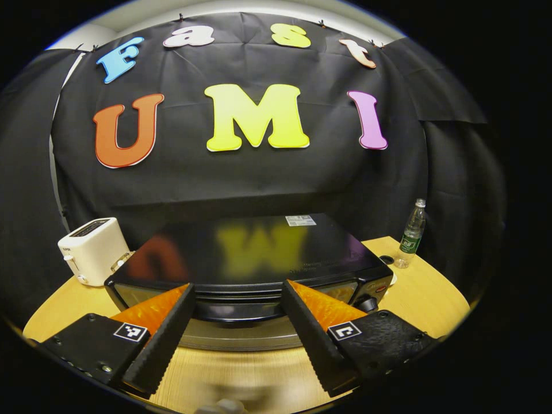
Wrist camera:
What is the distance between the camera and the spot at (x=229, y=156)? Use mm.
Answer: 485 mm
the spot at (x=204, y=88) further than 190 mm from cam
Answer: Yep
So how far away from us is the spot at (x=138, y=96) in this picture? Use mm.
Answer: 369 mm
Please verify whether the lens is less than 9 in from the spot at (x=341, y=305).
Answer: Yep
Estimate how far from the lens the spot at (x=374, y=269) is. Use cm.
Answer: 15.4 cm
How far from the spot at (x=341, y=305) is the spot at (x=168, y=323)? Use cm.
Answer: 10.5 cm
